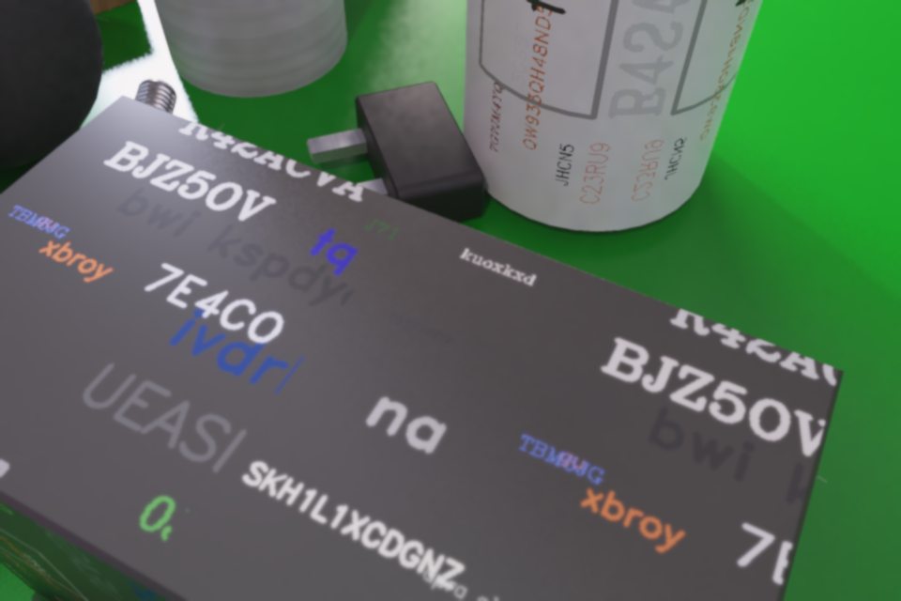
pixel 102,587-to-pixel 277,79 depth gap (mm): 154
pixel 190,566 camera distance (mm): 88
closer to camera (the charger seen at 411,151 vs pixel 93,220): pixel 93,220
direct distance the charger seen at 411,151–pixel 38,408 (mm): 140
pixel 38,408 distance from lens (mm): 100
